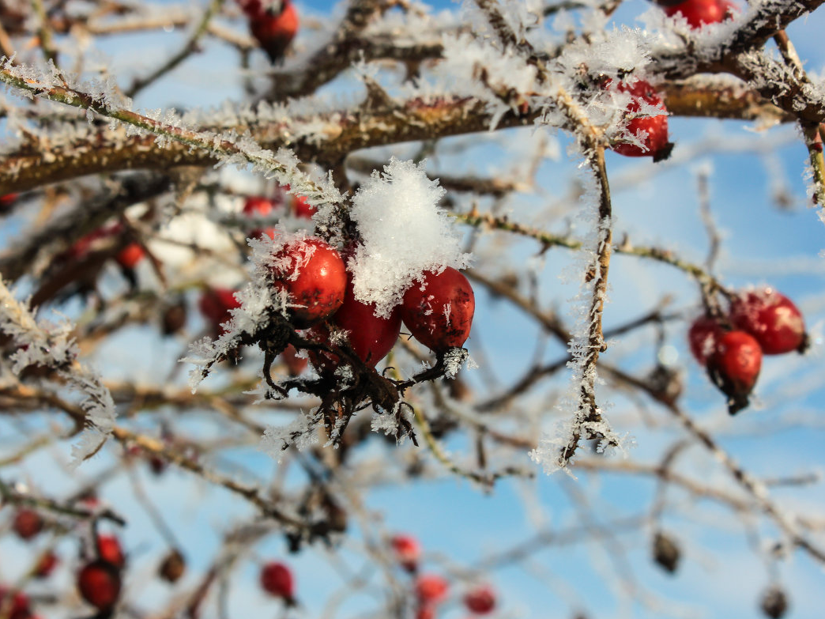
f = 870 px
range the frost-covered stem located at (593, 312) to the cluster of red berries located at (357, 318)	4.2 centimeters
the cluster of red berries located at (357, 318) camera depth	15.9 centimeters
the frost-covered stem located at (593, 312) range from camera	14.1 centimeters
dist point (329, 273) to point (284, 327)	1.3 centimeters
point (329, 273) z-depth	15.0 centimeters
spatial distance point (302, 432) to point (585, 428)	4.8 centimeters
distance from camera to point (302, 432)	15.3 centimeters
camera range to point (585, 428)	13.8 centimeters
